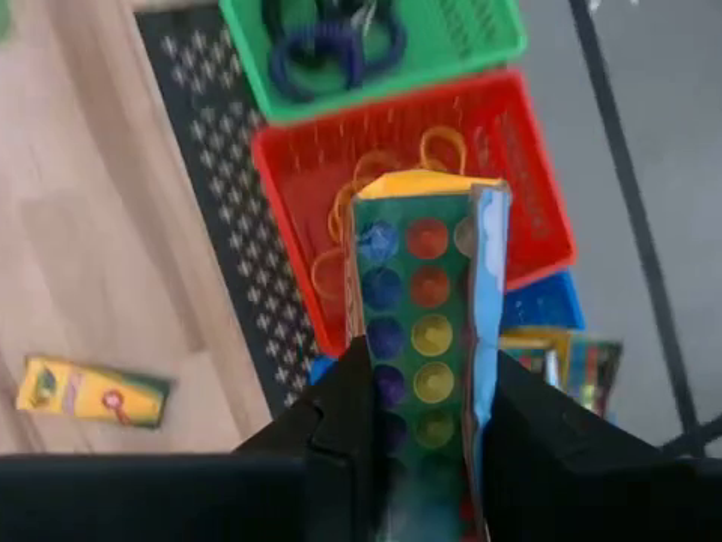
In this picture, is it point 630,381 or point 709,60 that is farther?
point 709,60

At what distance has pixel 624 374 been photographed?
4.796ft

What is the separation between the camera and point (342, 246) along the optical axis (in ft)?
0.940

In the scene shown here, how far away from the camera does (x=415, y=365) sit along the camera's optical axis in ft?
0.273

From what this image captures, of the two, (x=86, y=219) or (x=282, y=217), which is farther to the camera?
(x=86, y=219)

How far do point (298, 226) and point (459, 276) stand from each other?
21.0cm

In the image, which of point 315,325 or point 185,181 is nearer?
point 315,325

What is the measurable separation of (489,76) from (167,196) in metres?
0.267

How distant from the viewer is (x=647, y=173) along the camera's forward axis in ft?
4.993

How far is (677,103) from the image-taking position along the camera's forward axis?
1.567 m

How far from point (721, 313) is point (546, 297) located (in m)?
1.719

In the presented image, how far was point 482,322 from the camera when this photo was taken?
7.9 centimetres

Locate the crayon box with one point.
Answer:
[429,301]

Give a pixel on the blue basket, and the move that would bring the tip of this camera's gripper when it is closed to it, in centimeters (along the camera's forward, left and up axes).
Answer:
[545,301], offset (16.8, -9.1, 0.1)

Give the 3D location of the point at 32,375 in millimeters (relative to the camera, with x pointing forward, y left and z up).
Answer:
(359, 237, -76)

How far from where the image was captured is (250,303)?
277mm

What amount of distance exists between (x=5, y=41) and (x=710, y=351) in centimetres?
191.5

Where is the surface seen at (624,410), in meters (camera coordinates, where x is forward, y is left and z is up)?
(1.456, -0.814, -0.429)

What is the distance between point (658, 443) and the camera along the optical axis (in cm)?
148.8
